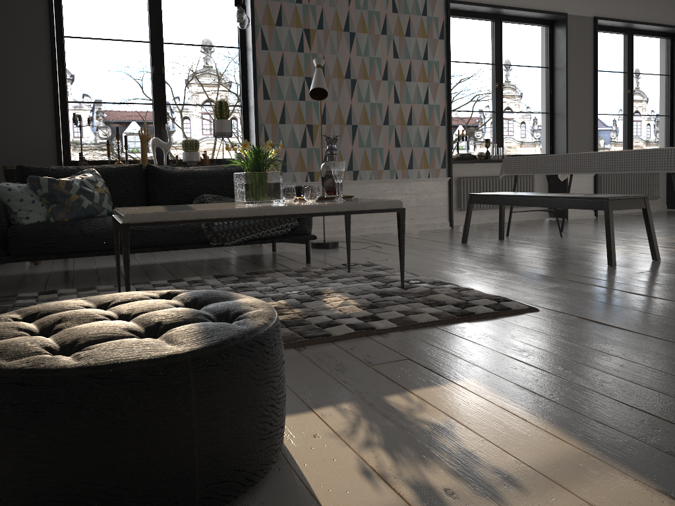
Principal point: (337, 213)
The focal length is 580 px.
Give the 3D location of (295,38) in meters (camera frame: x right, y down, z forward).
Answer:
(-0.43, -1.79, 5.97)

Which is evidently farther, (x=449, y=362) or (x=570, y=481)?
(x=449, y=362)

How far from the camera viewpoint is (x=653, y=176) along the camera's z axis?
8.46m

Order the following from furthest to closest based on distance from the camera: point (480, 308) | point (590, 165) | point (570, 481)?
point (590, 165), point (480, 308), point (570, 481)

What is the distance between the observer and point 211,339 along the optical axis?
114 cm

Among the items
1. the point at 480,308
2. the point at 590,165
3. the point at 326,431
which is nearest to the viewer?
the point at 326,431

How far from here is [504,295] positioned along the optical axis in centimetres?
306

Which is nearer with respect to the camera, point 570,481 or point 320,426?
point 570,481

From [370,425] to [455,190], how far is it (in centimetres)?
591

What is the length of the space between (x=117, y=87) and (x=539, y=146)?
105 ft

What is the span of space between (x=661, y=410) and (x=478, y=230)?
195 inches

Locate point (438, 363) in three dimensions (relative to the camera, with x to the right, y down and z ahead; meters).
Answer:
(0.34, 0.51, 2.00)

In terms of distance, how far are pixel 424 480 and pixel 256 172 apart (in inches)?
83.6

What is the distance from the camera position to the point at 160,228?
3.88 m

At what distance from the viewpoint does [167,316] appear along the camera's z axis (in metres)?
1.29

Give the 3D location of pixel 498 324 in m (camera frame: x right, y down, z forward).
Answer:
(0.68, 0.47, 2.49)

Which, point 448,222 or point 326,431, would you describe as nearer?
point 326,431

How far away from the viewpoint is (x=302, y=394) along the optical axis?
1746 millimetres

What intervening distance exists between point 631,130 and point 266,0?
553cm

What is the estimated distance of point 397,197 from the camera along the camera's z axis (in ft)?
21.4

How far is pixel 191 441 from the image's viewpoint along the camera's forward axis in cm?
106

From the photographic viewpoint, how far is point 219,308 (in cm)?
139

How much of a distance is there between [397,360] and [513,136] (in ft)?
152
